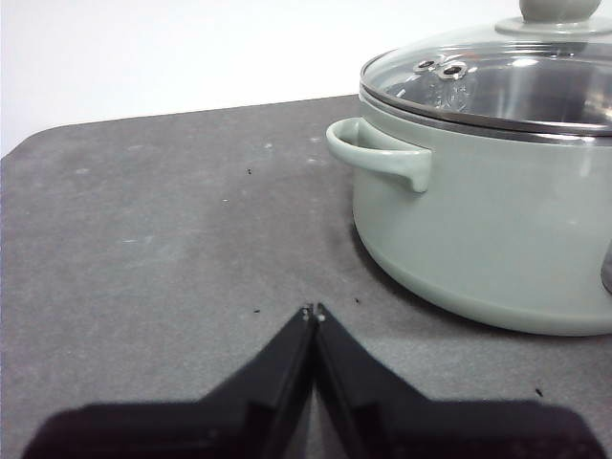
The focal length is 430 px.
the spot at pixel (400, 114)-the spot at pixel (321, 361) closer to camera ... the spot at pixel (321, 361)
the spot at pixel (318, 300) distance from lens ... 12.4 inches
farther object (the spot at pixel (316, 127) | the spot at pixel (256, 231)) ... the spot at pixel (316, 127)
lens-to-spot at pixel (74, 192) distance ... 19.4 inches
